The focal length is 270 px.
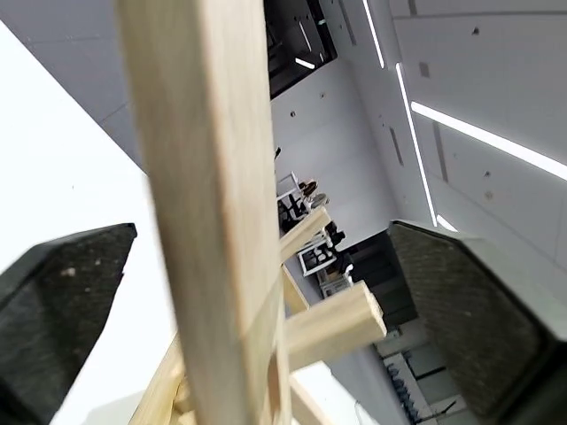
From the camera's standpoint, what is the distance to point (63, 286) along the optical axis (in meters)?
0.069

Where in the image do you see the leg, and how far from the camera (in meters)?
(204, 176), 0.046 meters

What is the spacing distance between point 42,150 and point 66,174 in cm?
3.4

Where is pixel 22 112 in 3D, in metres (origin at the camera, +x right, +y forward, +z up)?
(-0.279, 0.290, 0.119)

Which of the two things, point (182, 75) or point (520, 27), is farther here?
point (520, 27)

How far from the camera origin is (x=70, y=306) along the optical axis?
0.071 m

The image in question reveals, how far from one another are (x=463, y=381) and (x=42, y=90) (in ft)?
1.538

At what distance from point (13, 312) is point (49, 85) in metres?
0.413

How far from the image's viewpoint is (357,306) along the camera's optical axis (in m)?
0.120

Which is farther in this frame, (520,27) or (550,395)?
(520,27)

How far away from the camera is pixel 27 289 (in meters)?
0.060

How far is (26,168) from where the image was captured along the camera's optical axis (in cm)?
26.7

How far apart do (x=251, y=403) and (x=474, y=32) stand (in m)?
2.751

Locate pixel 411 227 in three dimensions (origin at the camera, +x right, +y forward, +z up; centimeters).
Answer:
(4.3, 8.6, -0.2)

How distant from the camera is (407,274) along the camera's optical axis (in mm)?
90

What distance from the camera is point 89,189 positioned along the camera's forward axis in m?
0.320

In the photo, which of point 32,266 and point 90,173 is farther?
point 90,173

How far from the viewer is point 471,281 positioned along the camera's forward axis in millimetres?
64
